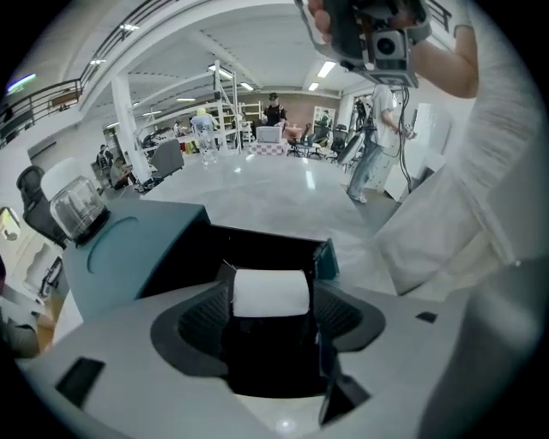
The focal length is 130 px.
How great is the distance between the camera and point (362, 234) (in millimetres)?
230

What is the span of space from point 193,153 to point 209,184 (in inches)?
120.31

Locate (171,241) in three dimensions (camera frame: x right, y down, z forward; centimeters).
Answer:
(-8.9, 2.0, 9.4)

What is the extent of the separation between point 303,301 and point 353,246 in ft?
0.515

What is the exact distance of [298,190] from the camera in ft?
1.154

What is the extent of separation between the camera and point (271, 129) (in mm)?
1959

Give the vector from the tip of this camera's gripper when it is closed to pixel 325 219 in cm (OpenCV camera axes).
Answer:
(10.1, -5.2, 15.4)

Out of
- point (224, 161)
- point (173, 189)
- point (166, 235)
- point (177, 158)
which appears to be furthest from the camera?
point (177, 158)

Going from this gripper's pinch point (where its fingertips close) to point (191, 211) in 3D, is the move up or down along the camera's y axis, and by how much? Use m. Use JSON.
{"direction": "up", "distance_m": 0.061}

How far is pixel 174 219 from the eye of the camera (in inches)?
4.49

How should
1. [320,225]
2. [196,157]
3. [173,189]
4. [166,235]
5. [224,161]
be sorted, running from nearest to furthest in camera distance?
[166,235] < [320,225] < [173,189] < [224,161] < [196,157]

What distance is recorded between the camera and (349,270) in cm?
17.6

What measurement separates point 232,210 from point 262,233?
172mm

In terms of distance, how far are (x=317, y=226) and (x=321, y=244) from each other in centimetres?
12.8

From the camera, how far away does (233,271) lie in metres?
0.181

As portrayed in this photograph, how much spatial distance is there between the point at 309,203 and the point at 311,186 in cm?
9.5

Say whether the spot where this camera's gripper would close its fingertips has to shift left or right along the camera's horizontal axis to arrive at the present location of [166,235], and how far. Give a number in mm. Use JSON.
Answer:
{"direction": "left", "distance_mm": 107}

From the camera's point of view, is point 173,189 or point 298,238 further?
point 173,189

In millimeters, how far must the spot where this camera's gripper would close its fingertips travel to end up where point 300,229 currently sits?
142

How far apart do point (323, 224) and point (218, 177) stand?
1.226 ft

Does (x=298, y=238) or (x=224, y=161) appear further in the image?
(x=224, y=161)

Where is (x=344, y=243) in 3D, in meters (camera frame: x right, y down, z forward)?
(0.127, 0.045, 0.216)

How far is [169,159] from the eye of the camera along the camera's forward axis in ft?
4.110

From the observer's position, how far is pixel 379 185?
6.671ft

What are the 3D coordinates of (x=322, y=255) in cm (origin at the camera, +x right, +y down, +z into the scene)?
(4.9, 3.8, 12.5)

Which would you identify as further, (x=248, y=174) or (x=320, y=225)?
(x=248, y=174)

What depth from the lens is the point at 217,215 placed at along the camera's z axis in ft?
0.894
